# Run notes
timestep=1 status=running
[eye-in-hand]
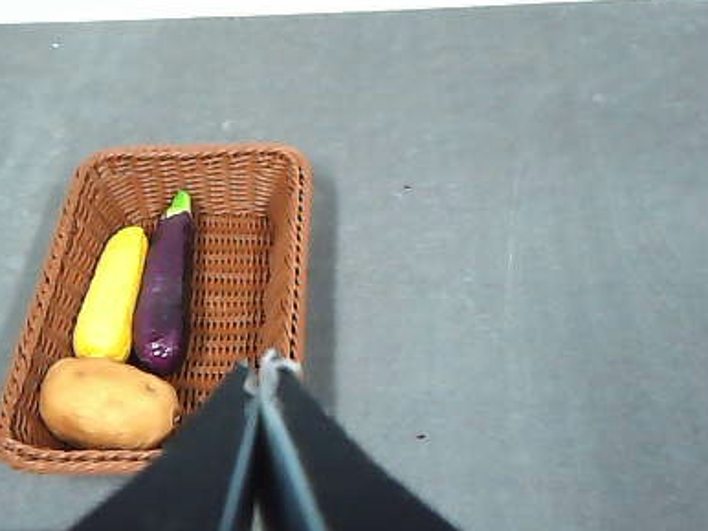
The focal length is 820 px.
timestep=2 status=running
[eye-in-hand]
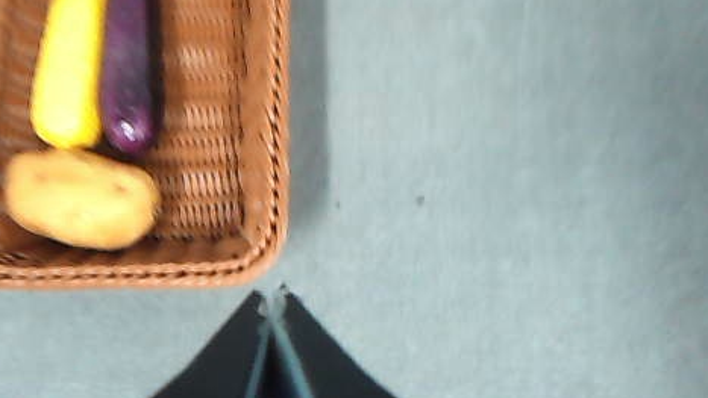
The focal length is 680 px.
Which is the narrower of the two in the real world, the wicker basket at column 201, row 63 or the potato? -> the potato
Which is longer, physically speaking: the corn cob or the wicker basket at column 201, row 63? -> the wicker basket
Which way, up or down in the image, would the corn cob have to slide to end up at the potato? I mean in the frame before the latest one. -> down
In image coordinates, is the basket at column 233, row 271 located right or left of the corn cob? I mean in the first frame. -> right
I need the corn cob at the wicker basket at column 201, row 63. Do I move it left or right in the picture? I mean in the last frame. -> right
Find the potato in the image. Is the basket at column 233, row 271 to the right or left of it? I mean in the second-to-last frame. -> right
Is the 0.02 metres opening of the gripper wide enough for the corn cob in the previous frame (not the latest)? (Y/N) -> N
